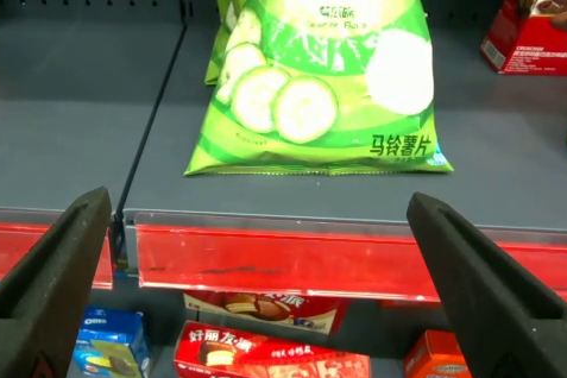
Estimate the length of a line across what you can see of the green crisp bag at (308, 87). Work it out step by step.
Physical span ≈ 12.2 cm
Edge pixels: (216, 87), (433, 87)
Span in the image = 433 − 216 = 217 px
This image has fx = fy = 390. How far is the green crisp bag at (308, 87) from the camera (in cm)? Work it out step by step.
Depth = focal length × physical span ÷ span in the image = 390 × 12.2 ÷ 217 = 21.9 cm
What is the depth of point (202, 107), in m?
0.297
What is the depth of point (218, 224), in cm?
22.4
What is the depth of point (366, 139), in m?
0.223
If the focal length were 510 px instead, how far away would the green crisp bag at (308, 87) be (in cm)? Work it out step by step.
Depth = focal length × physical span ÷ span in the image = 510 × 12.2 ÷ 217 = 28.7 cm
